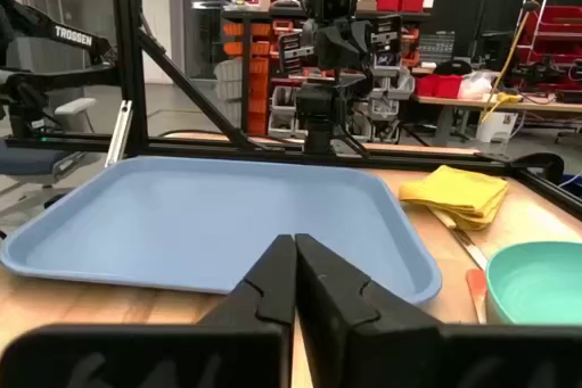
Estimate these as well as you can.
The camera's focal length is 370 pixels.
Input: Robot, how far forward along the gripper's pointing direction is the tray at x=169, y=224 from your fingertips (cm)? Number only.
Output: 33.1
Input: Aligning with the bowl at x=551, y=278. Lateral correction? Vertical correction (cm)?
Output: right: 29.3; down: 16.4
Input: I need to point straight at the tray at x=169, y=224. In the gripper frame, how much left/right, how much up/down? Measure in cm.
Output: left: 12.3; down: 15.8
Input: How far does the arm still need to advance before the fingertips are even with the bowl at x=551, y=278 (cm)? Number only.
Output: 22.1
